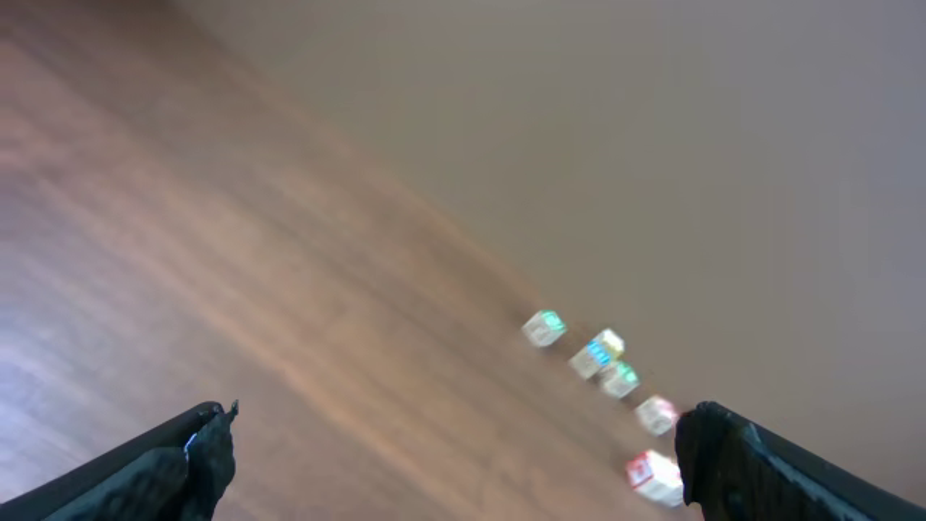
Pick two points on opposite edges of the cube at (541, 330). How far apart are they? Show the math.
Real size ≈ 4.1 cm
Opposite edges: (531, 341), (556, 316)
Size in the image = √((556 − 531)² + (341 − 316)²) = 35 px
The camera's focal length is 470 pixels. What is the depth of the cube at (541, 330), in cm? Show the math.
Distance = focal length × real size ÷ size in the image = 470 × 4.1 ÷ 35 = 55.1 cm
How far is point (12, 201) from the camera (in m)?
0.265
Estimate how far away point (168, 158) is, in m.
0.374
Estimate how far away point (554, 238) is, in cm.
61.2
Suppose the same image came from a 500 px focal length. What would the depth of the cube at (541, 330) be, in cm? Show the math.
Distance = focal length × real size ÷ size in the image = 500 × 4.1 ÷ 35 = 58.6 cm
